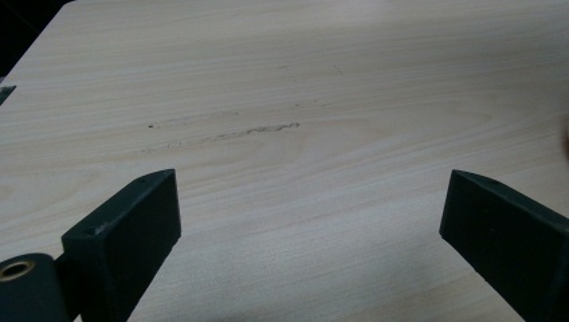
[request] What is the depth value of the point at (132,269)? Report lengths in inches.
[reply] The camera is 2.6 inches from the point at (132,269).
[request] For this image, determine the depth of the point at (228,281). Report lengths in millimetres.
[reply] About 126 millimetres.
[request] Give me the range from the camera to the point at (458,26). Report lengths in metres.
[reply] The point at (458,26) sits about 0.330 metres away.
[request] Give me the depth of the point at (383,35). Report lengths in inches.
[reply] The point at (383,35) sits about 12.2 inches away.
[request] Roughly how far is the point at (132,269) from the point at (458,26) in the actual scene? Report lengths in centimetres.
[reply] roughly 39.5 centimetres
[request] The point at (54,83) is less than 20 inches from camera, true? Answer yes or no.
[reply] yes
